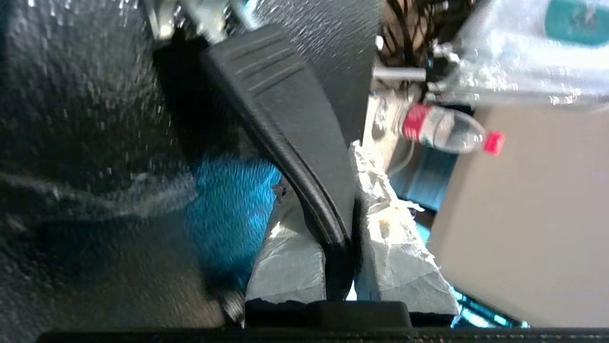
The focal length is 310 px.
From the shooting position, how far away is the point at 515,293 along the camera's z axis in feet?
1.765

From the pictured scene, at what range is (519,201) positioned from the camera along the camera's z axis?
524 millimetres

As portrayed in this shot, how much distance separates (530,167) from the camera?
1.735ft

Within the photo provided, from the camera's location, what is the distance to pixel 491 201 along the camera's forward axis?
0.548 m
